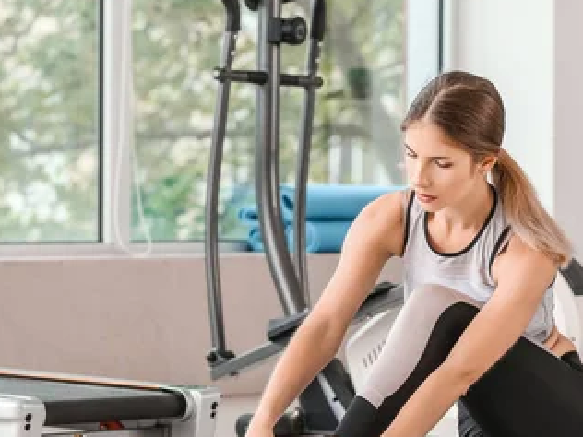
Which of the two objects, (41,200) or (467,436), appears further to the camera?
(41,200)

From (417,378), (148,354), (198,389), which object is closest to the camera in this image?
(417,378)

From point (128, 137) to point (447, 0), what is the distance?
5.64 ft

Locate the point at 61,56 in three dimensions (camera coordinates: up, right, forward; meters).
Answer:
(0.52, -0.74, 8.53)

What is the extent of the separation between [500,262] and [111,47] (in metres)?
4.53

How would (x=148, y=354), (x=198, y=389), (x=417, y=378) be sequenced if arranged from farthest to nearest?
1. (x=148, y=354)
2. (x=198, y=389)
3. (x=417, y=378)

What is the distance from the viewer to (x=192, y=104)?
29.3 ft

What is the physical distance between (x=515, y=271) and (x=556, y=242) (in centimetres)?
10

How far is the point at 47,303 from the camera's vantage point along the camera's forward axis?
8.01 meters

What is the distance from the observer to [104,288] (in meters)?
8.21

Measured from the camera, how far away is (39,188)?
8.49 m

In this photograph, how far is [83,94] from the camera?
8.60 metres

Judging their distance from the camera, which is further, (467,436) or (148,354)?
(148,354)

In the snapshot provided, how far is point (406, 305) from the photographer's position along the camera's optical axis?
412 centimetres

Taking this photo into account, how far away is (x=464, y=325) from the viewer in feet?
13.3

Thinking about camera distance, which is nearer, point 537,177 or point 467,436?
point 467,436

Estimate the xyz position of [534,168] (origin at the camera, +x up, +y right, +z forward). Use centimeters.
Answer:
(18, 87, 946)

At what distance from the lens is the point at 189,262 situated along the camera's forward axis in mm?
8474

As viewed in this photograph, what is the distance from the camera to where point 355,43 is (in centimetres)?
957

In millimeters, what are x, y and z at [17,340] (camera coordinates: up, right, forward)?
(-364, -819, 7912)

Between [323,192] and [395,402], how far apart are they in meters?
4.72

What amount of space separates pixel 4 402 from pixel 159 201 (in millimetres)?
3808

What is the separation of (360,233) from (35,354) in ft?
12.4
